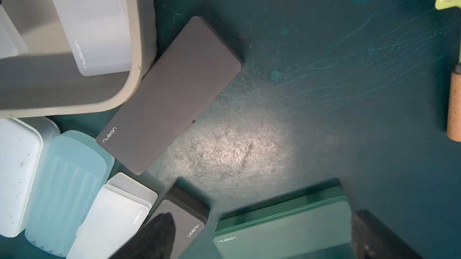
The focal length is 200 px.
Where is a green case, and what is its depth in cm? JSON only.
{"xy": [303, 225], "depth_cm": 27.6}
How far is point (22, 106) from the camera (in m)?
0.19
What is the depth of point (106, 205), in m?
0.27
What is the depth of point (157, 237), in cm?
8.4
